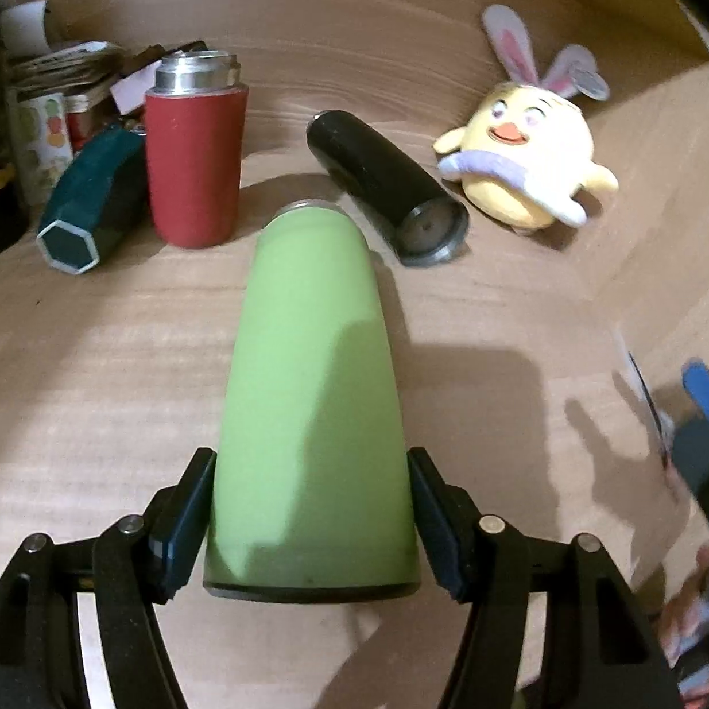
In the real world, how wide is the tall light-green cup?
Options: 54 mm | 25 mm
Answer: 54 mm
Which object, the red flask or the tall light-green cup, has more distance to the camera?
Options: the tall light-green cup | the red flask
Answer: the red flask
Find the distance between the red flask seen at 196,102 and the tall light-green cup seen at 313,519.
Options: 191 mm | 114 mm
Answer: 191 mm
